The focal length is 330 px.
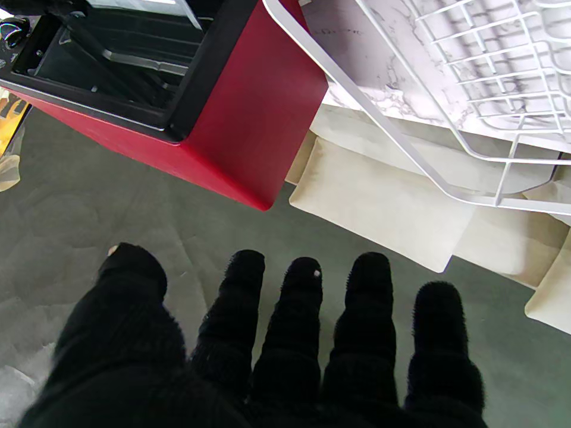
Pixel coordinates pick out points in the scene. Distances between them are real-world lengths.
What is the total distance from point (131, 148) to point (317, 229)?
368mm

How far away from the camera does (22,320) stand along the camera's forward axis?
28.83 inches

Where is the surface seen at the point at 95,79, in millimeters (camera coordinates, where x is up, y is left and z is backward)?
(172, 245, -415)

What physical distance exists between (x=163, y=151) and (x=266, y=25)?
5.51 inches

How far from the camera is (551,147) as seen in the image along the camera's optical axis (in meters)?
0.366

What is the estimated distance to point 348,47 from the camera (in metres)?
0.363

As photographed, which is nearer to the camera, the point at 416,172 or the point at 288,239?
the point at 416,172

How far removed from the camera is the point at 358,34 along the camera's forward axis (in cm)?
34.0

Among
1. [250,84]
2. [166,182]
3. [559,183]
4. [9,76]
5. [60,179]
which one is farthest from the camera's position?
[60,179]

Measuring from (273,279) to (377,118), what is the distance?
42.8 cm

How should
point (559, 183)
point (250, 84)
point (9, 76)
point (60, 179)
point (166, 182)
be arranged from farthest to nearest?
point (60, 179), point (166, 182), point (559, 183), point (9, 76), point (250, 84)

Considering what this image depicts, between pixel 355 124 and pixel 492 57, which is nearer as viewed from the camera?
pixel 492 57

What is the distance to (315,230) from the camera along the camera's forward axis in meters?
0.636

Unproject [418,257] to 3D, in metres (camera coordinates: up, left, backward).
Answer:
(-0.074, -0.225, -0.555)

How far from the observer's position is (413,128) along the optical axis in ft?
1.900

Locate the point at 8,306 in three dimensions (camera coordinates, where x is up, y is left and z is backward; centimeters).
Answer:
(-22.4, 67.5, -75.1)

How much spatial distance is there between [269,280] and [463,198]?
391 mm

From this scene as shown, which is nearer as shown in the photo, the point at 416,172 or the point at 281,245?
the point at 416,172

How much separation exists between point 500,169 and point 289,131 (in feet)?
1.199

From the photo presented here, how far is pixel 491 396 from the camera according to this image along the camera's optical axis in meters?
0.479

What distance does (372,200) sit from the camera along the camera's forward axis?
602mm

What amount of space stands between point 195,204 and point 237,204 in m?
0.099

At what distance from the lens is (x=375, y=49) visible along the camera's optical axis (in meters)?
0.348
